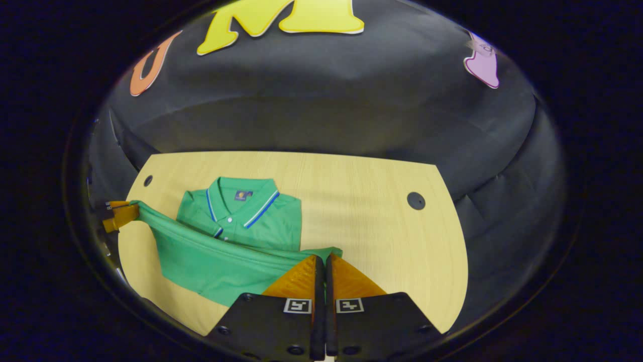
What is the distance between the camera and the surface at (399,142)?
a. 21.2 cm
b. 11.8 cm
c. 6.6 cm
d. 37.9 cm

d

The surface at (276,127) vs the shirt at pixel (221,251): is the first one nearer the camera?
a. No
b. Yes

a

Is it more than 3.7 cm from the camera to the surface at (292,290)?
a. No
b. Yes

b

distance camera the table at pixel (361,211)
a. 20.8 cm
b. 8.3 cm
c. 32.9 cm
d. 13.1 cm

c

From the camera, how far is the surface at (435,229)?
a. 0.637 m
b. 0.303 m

b

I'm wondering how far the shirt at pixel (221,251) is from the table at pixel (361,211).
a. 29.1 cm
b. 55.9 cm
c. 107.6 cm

a

